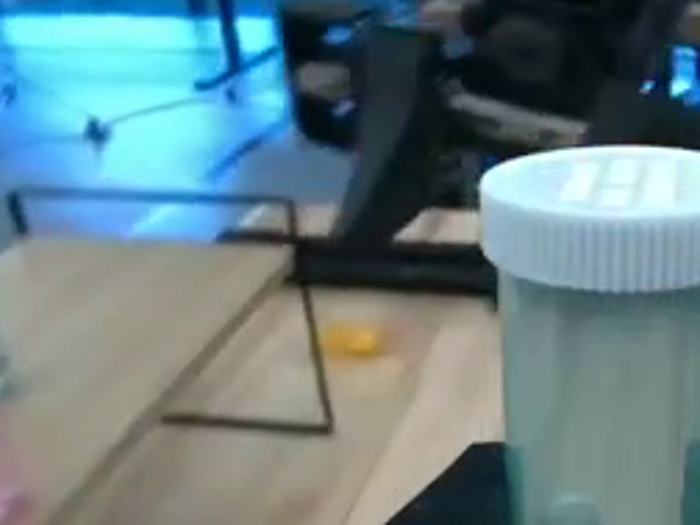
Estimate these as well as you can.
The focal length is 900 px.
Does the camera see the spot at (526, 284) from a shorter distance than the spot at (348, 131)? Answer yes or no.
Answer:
Yes.
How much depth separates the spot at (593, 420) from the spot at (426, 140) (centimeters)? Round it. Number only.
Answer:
21
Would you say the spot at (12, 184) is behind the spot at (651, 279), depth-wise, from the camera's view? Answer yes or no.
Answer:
Yes.
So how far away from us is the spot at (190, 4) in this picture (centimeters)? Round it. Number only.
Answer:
466
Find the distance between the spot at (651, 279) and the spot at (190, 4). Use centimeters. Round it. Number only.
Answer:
481
